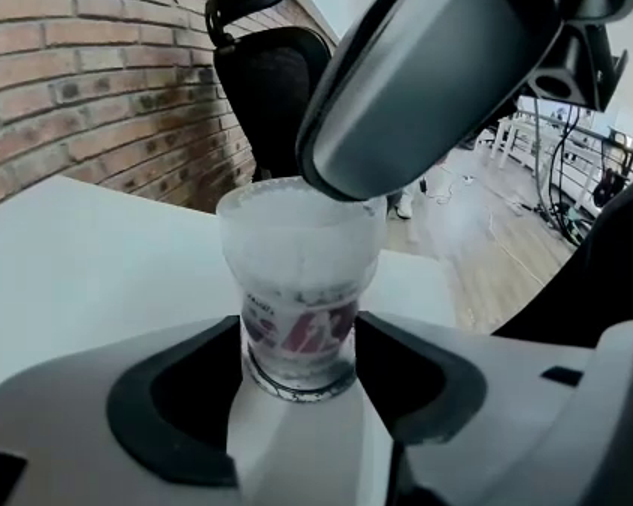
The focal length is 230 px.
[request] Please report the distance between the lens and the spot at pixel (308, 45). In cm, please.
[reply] 29.5 cm
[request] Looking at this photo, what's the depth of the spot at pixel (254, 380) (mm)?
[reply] 108 mm
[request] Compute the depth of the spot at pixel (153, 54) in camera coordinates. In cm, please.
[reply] 34.1 cm
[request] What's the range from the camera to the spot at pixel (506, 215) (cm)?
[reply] 174.2 cm
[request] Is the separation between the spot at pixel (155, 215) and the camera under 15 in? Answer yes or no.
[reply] Yes
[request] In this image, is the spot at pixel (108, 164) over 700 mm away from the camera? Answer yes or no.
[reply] No
